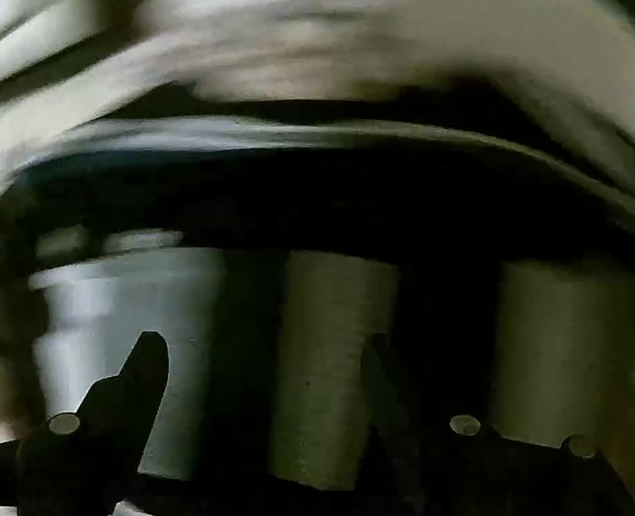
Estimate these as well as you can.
**Am I right that point (63, 122) is closer to the camera than point (581, 164), or not?**
no

**how much further back is point (114, 55) compared to point (380, 312)**
Estimated 6 cm.

**What distance is point (109, 419) from the camera at?**
The depth is 8 cm.

**Find the depth of point (441, 16).**
The camera is 25 cm from point (441, 16).

**how far away is point (619, 161) from the camera in this shot**
23 cm or so.

